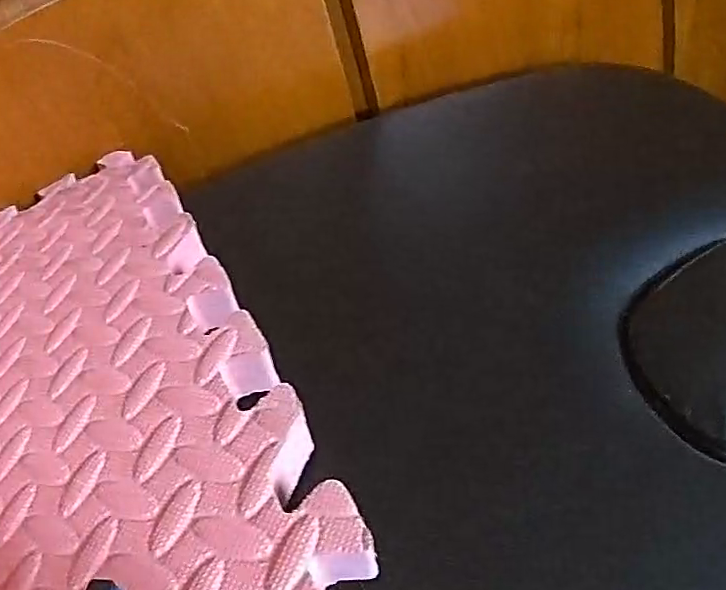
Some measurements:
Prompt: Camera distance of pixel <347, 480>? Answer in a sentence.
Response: That's 7.6 inches.

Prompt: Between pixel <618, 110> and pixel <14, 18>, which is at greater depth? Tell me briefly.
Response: pixel <618, 110>

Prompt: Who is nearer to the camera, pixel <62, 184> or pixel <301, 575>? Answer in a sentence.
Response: Pixel <301, 575> is in front.

